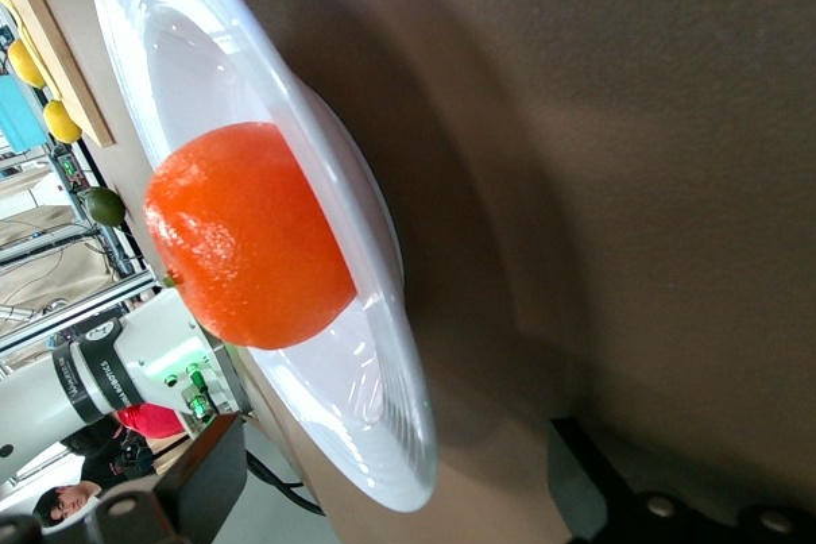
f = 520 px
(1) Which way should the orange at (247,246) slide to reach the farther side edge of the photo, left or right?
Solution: Right
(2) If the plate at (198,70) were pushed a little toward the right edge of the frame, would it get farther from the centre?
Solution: No
